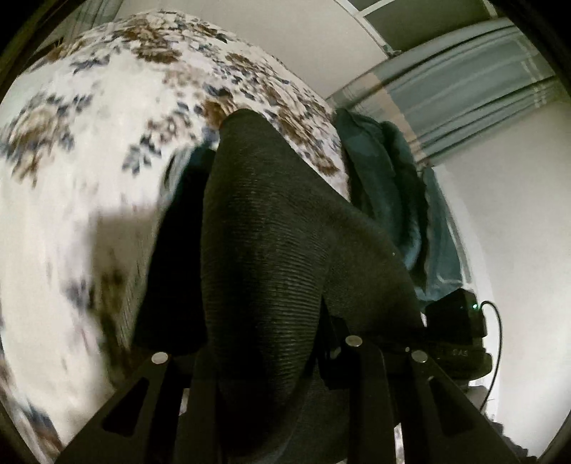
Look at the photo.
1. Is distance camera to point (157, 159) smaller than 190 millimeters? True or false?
false
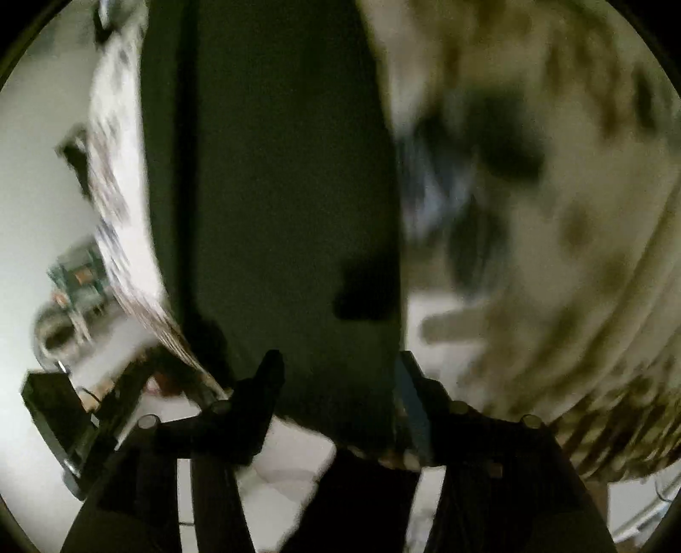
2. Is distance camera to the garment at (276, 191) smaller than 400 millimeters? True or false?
true
